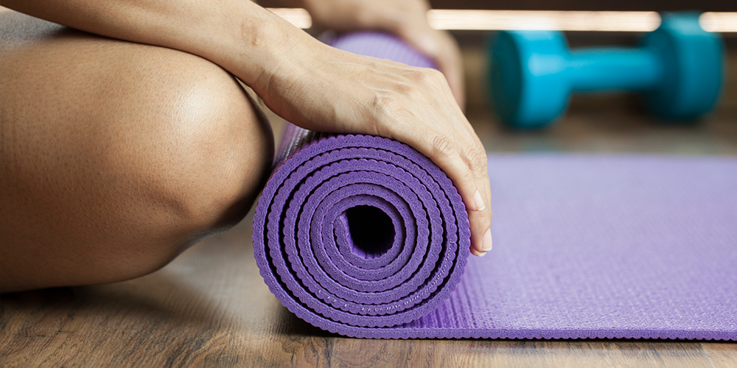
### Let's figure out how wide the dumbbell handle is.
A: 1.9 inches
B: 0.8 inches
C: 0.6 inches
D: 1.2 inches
D

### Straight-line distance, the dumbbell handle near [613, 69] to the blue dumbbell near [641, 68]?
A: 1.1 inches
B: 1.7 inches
A

